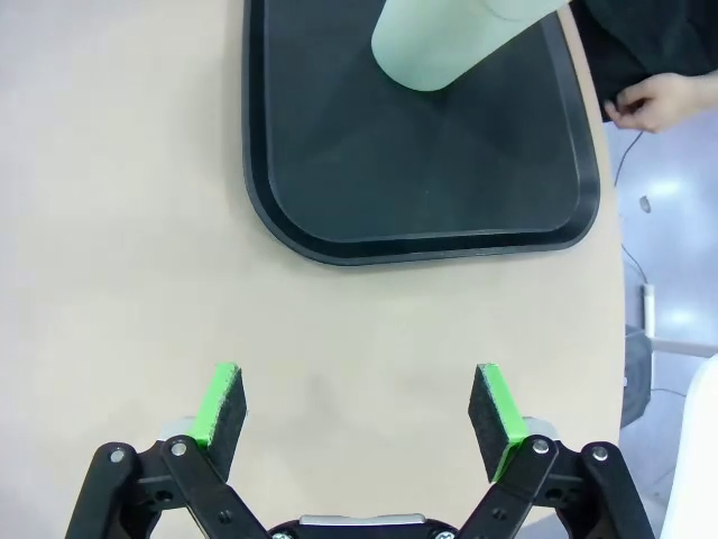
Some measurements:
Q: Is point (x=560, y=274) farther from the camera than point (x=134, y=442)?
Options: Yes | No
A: Yes
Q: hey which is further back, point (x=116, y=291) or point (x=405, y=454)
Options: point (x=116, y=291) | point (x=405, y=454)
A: point (x=405, y=454)
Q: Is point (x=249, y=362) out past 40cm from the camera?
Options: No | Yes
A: No
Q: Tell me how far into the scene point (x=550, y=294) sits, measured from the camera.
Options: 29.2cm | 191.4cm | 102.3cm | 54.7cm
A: 29.2cm
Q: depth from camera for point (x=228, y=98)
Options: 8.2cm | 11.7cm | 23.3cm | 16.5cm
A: 23.3cm
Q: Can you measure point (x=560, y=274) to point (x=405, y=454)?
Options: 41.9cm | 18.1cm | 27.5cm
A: 18.1cm
